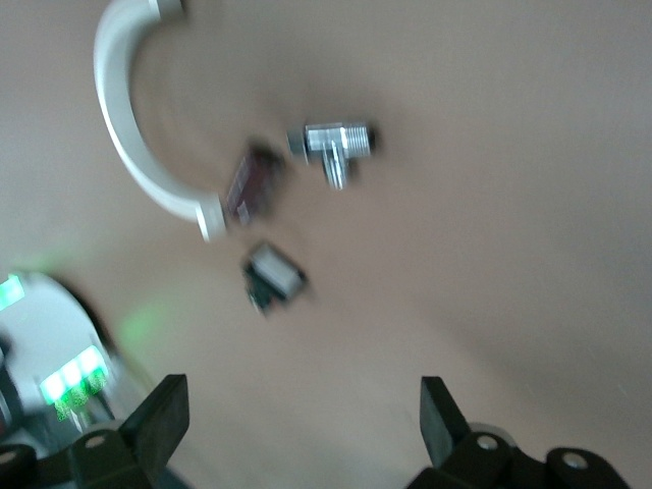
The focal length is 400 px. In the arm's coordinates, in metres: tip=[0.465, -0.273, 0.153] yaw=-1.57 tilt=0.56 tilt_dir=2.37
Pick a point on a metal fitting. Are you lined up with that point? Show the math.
Metal fitting: pixel (331, 148)
Where the gripper would land: (400, 239)
Gap right in the image ≈ -0.046 m
Gap up in the image ≈ 0.068 m
Image right, in the arm's axes = (cos(yaw), sin(yaw)) = (cos(-1.57), sin(-1.57)) = (0.001, -1.000)
Image up, in the arm's axes = (-sin(yaw), cos(yaw)) = (1.000, 0.001)
Move = gap right · image right + gap up · image up = -0.046 · (0.001, -1.000) + 0.068 · (1.000, 0.001) = (0.068, 0.046) m
Goal = tip + move = (0.465, -0.273) + (0.068, 0.046) = (0.533, -0.227) m
Length of the move = √(0.068² + 0.046²) = 0.082 m
Lined up (within 0.02 m)? 0.082 ≥ 0.02, so no
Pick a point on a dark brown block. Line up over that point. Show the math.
Dark brown block: pixel (251, 187)
Where the gripper would land: (400, 239)
Gap right in the image ≈ -0.112 m
Gap up in the image ≈ 0.034 m
Image right, in the arm's axes = (cos(yaw), sin(yaw)) = (cos(-1.57), sin(-1.57)) = (0.001, -1.000)
Image up, in the arm's axes = (-sin(yaw), cos(yaw)) = (1.000, 0.001)
Move = gap right · image right + gap up · image up = -0.112 · (0.001, -1.000) + 0.034 · (1.000, 0.001) = (0.034, 0.112) m
Goal = tip + move = (0.465, -0.273) + (0.034, 0.112) = (0.499, -0.161) m
Length of the move = √(0.034² + 0.112²) = 0.117 m
Already lined up (within 0.02 m)? 0.117 ≥ 0.02, so no
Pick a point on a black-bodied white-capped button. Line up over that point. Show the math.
Black-bodied white-capped button: pixel (273, 275)
Where the gripper would land: (400, 239)
Gap right in the image ≈ -0.100 m
Gap up in the image ≈ -0.041 m
Image right, in the arm's axes = (cos(yaw), sin(yaw)) = (cos(-1.57), sin(-1.57)) = (0.001, -1.000)
Image up, in the arm's axes = (-sin(yaw), cos(yaw)) = (1.000, 0.001)
Move = gap right · image right + gap up · image up = -0.100 · (0.001, -1.000) + (-0.041) · (1.000, 0.001) = (-0.041, 0.100) m
Goal = tip + move = (0.465, -0.273) + (-0.041, 0.100) = (0.424, -0.173) m
Length of the move = √((-0.041)² + 0.100²) = 0.108 m
Already lined up (within 0.02 m)? 0.108 ≥ 0.02, so no
